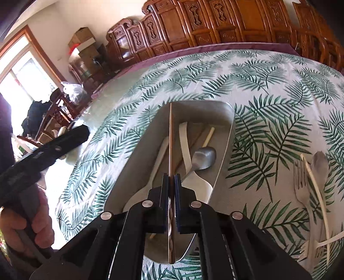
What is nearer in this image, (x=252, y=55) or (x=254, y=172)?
(x=254, y=172)

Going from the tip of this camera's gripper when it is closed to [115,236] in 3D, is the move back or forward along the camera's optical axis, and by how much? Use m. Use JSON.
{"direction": "back", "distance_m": 0.070}

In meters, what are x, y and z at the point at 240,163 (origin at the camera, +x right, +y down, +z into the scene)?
(0.096, 0.024, 0.165)

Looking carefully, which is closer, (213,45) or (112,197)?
(112,197)

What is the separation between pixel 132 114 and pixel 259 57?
45.9cm

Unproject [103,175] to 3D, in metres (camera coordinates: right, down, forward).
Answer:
(-0.152, 0.067, 0.264)

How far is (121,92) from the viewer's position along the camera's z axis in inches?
20.68

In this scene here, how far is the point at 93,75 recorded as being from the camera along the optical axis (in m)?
1.336

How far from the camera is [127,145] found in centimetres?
28.7

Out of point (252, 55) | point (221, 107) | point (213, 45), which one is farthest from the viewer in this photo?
point (213, 45)

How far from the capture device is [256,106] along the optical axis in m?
0.206

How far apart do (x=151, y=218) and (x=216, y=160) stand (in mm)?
136

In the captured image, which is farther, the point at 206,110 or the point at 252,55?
the point at 252,55

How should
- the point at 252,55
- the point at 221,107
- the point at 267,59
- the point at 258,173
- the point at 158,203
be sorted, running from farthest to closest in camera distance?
the point at 252,55 → the point at 267,59 → the point at 221,107 → the point at 258,173 → the point at 158,203

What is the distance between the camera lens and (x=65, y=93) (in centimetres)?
130.9

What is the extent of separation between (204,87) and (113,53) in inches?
70.13

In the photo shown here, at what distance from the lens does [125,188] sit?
0.175 meters

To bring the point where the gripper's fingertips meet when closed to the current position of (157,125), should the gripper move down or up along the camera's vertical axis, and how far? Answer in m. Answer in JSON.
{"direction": "up", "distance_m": 0.070}

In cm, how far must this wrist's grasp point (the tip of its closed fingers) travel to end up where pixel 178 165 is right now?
7.3

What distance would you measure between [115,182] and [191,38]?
4.150ft

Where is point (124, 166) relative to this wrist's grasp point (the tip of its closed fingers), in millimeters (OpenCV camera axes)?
(-65, -8, 42)

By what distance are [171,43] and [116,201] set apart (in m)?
1.360

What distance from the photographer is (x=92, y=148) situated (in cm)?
35.5

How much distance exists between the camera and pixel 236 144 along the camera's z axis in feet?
0.603

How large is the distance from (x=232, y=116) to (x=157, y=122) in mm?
117

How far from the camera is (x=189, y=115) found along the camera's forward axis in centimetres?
22.1

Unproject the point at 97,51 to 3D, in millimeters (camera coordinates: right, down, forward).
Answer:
(-1078, -1370, 1337)
